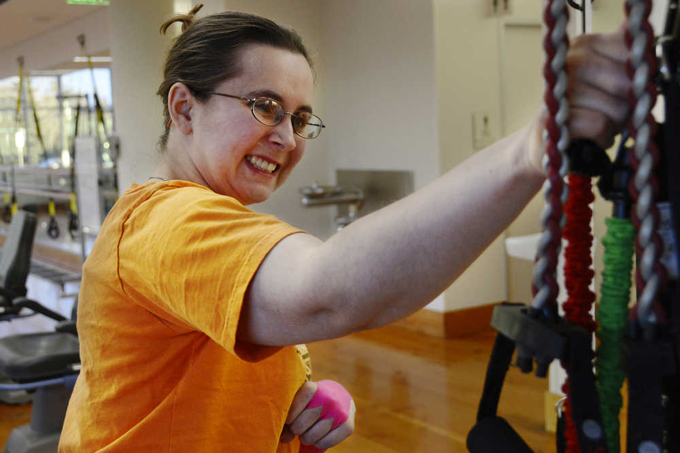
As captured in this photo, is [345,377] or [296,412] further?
[345,377]

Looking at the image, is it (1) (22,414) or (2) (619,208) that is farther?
(1) (22,414)

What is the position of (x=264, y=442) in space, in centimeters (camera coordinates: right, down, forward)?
(-10, 28, 88)

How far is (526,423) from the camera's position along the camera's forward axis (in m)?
2.93

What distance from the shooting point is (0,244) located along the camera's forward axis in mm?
9922

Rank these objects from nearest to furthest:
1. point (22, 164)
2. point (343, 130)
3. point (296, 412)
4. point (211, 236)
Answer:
point (211, 236) < point (296, 412) < point (343, 130) < point (22, 164)

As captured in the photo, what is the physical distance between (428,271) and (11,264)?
12.3ft

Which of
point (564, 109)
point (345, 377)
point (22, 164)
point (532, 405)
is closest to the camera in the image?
point (564, 109)

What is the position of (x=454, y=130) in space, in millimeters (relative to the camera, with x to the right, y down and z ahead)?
(725, -604, 4309)

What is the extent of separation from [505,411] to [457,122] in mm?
1938

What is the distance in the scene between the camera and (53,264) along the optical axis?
826 cm

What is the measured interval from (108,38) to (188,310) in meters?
6.29

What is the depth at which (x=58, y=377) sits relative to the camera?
2.82 meters

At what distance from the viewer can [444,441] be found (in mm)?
2822

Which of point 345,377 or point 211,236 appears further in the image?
point 345,377

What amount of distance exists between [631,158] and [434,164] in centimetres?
395

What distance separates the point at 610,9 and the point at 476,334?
251 centimetres

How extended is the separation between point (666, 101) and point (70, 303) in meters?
6.33

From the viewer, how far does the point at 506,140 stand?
45 cm

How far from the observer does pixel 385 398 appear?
3.35 m

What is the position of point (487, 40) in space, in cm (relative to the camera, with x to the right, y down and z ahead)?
(96, -121, 441)

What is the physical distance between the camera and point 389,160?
15.3 ft

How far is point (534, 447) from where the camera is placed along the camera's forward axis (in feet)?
8.77
